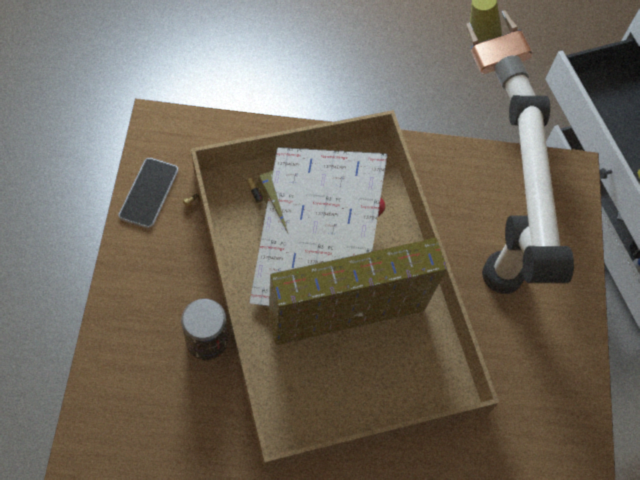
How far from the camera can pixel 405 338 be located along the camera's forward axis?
156.4cm

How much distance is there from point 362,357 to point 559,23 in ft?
5.852

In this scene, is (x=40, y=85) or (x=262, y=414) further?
(x=40, y=85)

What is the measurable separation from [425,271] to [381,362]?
22.7 cm

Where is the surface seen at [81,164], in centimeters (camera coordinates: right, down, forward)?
(-69.6, -22.0, 254.1)

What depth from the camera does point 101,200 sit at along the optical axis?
249.3 centimetres

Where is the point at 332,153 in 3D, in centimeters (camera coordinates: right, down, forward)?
(2.3, -15.8, 159.4)

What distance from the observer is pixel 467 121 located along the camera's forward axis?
2.691 meters

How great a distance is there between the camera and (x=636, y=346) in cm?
239.1

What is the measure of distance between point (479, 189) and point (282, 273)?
20.66 inches

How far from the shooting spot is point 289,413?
1.491 meters

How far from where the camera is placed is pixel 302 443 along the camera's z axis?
4.822 feet

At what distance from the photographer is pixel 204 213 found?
163.2 cm

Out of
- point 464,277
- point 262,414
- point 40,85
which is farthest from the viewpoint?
point 40,85

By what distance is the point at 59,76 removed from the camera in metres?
2.674

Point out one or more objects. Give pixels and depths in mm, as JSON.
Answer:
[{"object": "phone", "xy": [148, 193], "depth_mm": 1658}]

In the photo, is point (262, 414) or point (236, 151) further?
point (236, 151)

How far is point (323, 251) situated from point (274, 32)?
1.436m
